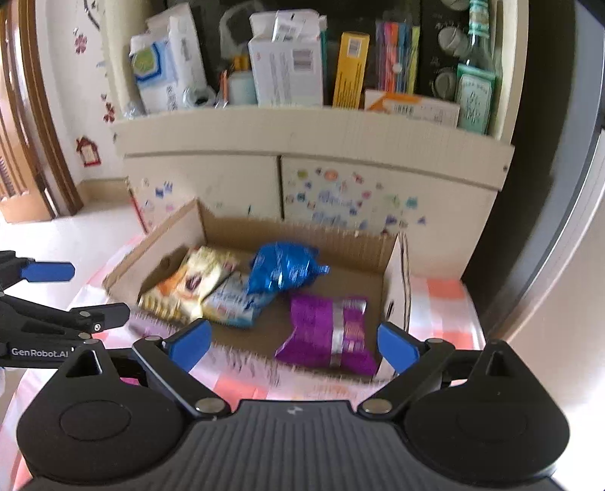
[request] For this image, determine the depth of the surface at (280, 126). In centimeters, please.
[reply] 29.5 centimeters
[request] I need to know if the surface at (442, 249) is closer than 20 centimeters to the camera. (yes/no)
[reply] no
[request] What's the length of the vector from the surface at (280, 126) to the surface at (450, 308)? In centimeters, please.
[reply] 30.6 centimeters
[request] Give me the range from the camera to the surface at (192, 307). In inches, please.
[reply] 10.6 inches
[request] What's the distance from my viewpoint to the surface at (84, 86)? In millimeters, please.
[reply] 759 millimeters
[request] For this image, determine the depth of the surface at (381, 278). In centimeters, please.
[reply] 36.0 centimeters
